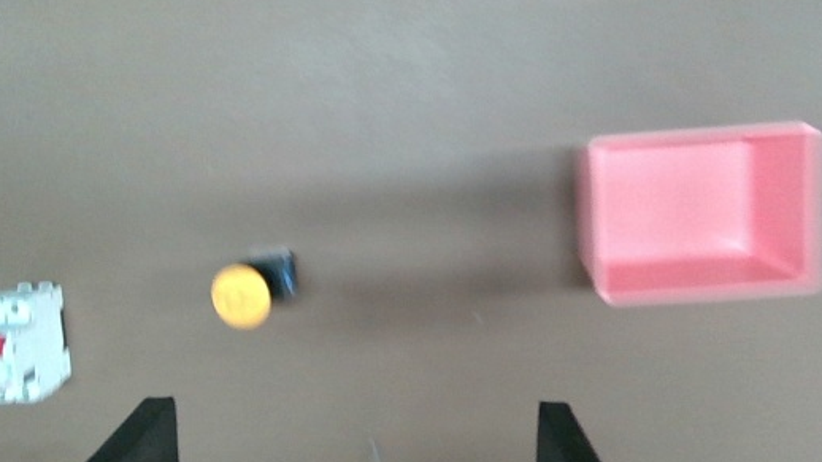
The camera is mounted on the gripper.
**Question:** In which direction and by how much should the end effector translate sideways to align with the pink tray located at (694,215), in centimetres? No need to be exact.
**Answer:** Something like 23 cm to the right.

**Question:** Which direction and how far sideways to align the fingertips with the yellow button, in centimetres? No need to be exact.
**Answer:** Maybe 9 cm to the left.

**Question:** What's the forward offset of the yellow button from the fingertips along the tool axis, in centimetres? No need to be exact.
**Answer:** 23 cm more.

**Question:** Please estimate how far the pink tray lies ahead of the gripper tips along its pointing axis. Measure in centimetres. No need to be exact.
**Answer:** The pink tray is 30 cm ahead.

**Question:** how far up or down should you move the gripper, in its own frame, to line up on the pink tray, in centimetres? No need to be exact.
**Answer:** That's 1 cm up, gripper frame.

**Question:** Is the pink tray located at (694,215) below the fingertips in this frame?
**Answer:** No.

